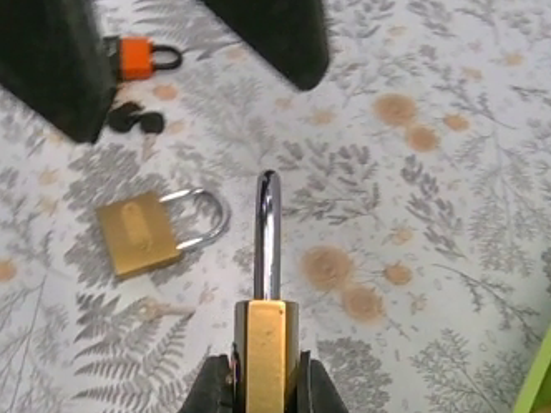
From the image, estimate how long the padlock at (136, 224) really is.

10.1 cm

